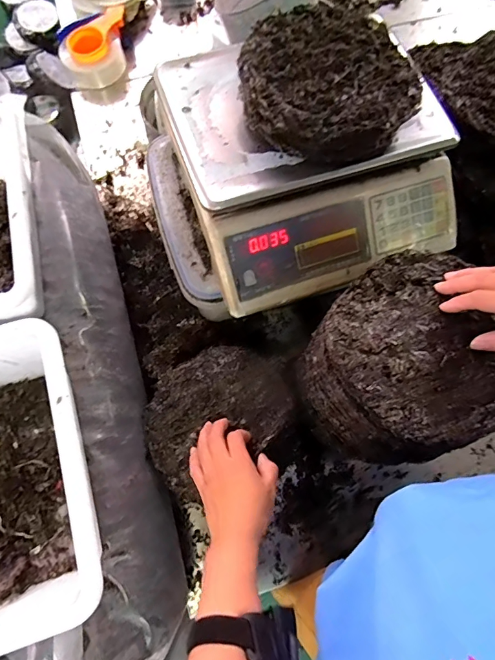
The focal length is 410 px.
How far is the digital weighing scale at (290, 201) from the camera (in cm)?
53.4
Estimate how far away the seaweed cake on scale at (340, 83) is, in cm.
46.8
